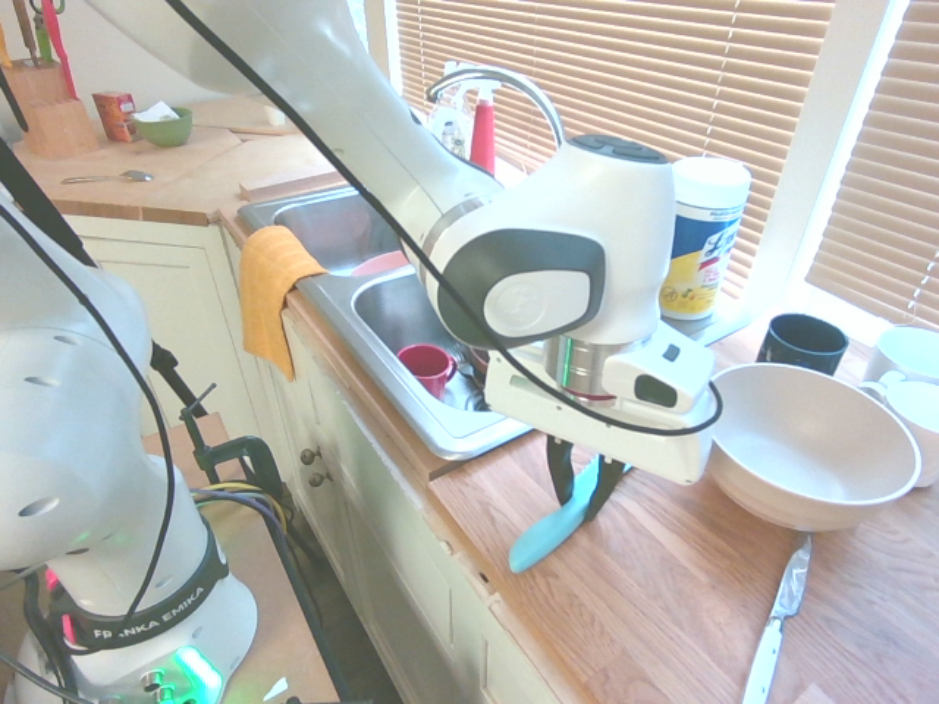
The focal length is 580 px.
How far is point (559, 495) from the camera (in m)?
0.558
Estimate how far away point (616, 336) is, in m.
0.410
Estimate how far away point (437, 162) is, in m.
0.429
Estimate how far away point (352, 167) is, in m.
0.410
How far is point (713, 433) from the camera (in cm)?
44.6
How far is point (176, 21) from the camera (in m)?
0.242
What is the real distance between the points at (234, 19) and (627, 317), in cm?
28.8
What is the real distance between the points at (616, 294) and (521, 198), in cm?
9.3
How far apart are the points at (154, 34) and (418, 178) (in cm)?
20.4
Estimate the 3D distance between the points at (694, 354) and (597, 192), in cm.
15.7
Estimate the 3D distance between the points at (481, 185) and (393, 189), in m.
0.066
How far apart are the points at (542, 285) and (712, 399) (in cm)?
18.4
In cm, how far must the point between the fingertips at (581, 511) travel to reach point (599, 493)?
4.9
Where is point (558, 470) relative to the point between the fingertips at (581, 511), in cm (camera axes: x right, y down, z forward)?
-2.7, -4.5, -2.4
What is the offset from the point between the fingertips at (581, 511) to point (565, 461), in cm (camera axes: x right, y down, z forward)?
-2.2, -5.5, -3.5
